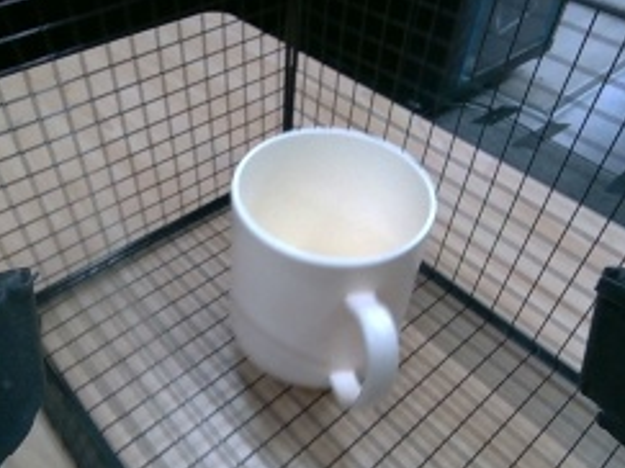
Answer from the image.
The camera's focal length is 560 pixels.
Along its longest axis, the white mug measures 4.5 inches.
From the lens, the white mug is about 10.6 inches away.
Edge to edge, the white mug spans 2.9 inches.
